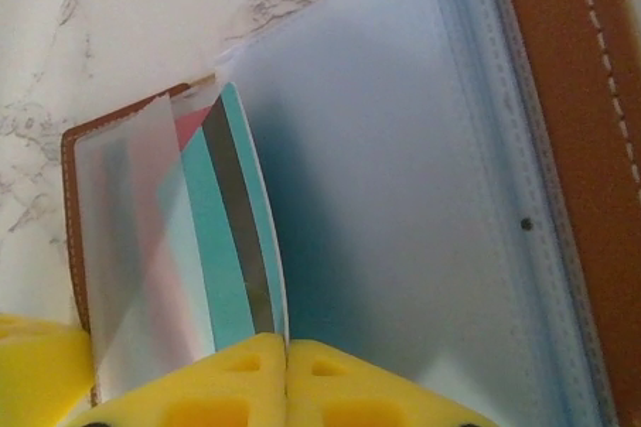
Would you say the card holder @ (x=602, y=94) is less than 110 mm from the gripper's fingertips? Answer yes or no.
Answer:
yes
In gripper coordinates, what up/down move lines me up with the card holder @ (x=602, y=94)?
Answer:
46 mm up
